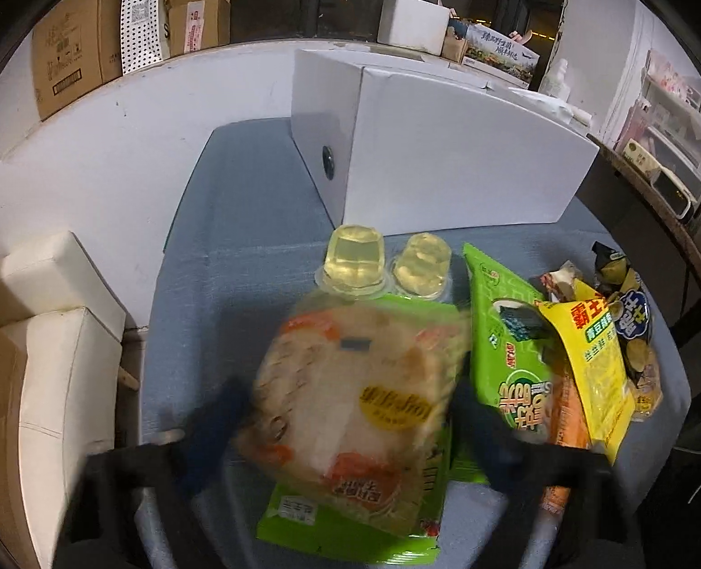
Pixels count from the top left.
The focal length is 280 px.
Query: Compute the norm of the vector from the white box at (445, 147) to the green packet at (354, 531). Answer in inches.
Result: 8.1 inches
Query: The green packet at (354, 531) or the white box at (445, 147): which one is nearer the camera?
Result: the green packet
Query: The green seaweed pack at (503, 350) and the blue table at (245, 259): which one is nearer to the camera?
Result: the green seaweed pack
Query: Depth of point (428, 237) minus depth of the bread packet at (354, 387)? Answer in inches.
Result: 2.6 inches
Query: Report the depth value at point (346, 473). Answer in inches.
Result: 3.2 inches
